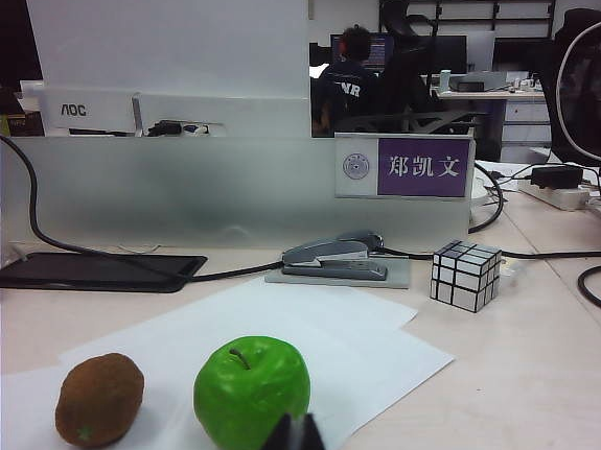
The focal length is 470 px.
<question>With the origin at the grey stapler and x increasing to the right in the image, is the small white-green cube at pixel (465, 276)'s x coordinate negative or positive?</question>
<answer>positive</answer>
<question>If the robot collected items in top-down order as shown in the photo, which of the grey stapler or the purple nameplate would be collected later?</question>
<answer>the grey stapler</answer>
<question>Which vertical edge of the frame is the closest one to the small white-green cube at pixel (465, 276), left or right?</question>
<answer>right</answer>
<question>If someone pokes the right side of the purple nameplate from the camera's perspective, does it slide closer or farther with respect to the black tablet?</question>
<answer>closer</answer>
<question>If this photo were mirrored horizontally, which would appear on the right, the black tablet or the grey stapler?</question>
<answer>the black tablet</answer>
